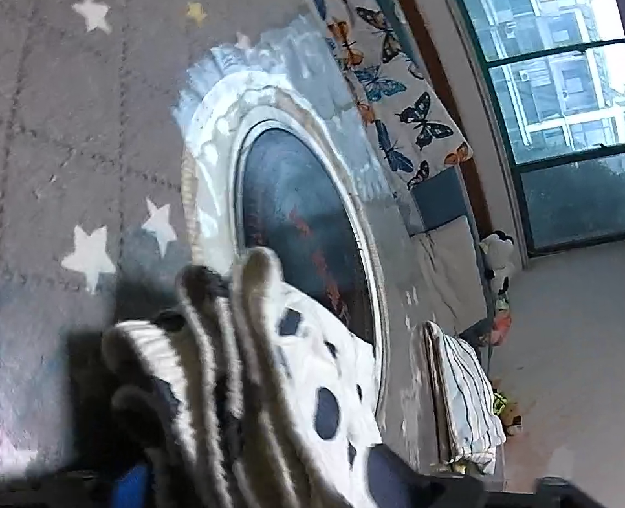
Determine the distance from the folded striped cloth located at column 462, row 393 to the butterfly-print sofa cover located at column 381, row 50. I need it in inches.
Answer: The distance is about 61.3 in.
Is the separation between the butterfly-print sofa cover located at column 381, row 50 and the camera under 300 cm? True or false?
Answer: true
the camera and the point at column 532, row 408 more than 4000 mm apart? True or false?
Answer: false
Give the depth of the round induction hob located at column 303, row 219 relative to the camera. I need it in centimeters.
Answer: It's roughly 37.3 cm from the lens.
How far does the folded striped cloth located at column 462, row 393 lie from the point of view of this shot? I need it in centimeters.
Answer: Maybe 67.3 cm.
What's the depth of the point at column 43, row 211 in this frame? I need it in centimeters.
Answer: I'd say 14.8 cm.
